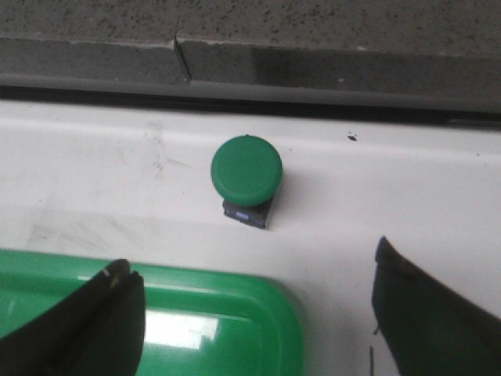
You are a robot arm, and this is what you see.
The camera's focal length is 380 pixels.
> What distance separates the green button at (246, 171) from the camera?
0.204 metres
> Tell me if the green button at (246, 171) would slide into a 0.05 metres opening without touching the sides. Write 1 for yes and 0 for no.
1
